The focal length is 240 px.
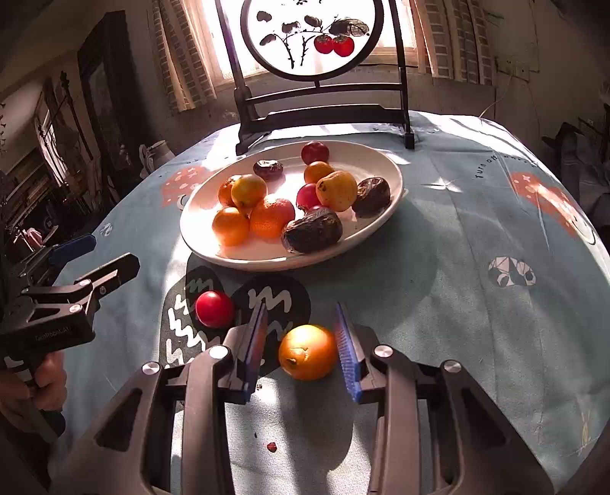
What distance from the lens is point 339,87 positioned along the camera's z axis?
376 millimetres

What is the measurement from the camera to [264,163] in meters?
0.321

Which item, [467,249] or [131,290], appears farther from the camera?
[131,290]

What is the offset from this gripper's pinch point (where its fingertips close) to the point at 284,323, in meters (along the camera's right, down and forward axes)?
(-0.015, 0.020, 0.040)

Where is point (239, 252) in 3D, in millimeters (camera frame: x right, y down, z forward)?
(-61, 4, 223)

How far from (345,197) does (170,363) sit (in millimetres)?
212

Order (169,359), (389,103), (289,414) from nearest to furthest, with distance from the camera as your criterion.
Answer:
(289,414)
(169,359)
(389,103)

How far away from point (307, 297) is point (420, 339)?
0.300 feet

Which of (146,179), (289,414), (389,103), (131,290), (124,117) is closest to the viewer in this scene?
(289,414)

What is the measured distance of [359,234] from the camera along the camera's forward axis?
0.170m

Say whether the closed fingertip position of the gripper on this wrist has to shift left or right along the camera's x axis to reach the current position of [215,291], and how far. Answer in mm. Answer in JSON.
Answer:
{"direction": "left", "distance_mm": 69}

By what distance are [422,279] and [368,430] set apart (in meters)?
0.120

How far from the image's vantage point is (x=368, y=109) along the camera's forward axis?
39.6 centimetres

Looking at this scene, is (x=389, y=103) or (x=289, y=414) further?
(x=389, y=103)

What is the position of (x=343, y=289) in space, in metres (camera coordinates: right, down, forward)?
(0.032, 0.032, 0.182)

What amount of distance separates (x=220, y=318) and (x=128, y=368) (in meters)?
0.117

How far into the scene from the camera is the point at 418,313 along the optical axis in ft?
0.492

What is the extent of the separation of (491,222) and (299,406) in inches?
9.38

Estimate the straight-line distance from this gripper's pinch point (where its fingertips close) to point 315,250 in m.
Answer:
0.048

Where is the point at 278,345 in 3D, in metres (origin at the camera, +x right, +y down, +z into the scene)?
(-0.017, 0.070, 0.159)

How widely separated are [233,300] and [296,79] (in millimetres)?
447

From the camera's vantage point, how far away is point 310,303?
17.8cm

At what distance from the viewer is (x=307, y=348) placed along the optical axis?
118mm

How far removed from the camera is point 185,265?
0.779 ft

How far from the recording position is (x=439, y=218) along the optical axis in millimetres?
212

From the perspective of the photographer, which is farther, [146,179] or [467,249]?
[146,179]

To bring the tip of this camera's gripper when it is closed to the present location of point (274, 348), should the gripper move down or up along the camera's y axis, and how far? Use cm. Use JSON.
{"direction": "down", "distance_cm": 3.6}
